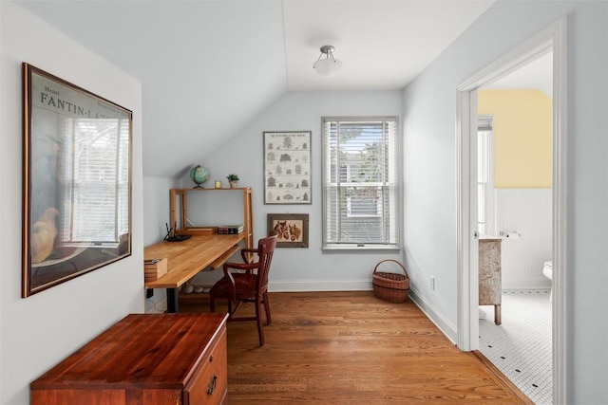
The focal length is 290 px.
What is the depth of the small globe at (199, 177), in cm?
330.3
